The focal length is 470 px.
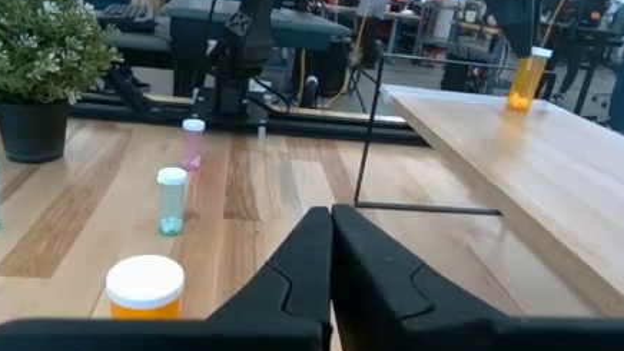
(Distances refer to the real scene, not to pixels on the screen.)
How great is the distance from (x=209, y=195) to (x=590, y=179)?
0.374 meters

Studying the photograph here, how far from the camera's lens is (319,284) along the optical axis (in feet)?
0.225

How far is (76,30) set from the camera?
0.490m

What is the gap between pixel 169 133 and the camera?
0.696 m

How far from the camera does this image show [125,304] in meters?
0.256

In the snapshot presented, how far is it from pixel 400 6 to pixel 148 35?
3.502 m

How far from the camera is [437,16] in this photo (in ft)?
13.774

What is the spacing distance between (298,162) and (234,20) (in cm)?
23.6

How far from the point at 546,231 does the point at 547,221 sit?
0.42 inches

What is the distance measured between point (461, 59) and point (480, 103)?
13.028 feet

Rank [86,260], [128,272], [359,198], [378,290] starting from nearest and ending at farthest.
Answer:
1. [378,290]
2. [128,272]
3. [86,260]
4. [359,198]

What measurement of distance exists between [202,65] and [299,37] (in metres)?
0.251

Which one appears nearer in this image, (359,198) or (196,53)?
(359,198)

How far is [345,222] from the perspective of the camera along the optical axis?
0.309 feet

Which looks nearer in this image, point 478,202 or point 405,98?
point 405,98

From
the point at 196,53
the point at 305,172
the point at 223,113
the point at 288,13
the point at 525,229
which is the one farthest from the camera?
the point at 288,13

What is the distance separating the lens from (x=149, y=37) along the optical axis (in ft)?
3.570

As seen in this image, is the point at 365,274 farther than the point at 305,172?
No

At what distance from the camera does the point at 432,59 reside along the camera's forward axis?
4.198m

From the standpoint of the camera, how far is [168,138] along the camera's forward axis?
67.7 cm

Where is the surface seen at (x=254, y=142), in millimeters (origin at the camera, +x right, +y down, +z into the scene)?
(-91, -51, 715)

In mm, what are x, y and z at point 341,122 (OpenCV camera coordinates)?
(51, -95, 824)

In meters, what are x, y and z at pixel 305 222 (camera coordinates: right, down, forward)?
(-0.001, 0.009, 0.095)
